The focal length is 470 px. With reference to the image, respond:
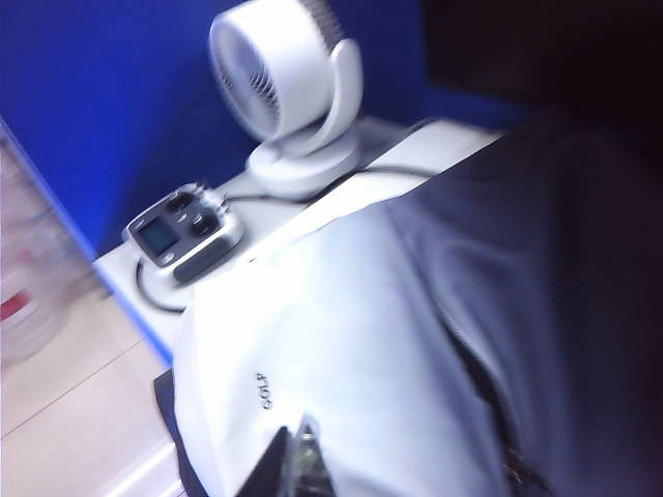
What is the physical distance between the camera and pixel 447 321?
0.347m

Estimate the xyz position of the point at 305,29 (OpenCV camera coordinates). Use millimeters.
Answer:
(-49, -329, 714)

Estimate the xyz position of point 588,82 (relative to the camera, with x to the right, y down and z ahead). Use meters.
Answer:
(0.256, -0.168, 0.482)

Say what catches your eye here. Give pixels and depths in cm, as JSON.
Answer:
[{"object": "gray control box", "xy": [181, 234], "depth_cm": 77.9}, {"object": "backpack", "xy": [343, 342], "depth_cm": 37.0}, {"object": "white fan", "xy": [291, 93], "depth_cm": 71.3}]

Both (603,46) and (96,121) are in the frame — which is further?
(96,121)

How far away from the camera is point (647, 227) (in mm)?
327

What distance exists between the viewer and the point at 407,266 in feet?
1.258

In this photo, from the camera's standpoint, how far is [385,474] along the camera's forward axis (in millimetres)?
320

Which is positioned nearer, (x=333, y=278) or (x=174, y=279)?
(x=333, y=278)

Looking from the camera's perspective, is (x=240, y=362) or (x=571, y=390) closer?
(x=571, y=390)

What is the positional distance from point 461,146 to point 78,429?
1.503 m

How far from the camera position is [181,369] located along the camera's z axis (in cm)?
40.5

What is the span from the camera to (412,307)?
36.6 centimetres

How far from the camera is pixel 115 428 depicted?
1.516 metres

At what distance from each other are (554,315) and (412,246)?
0.119 m

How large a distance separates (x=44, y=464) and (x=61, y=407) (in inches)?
8.02

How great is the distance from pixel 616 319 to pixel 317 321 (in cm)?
21.2

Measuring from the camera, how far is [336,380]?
35.7 cm
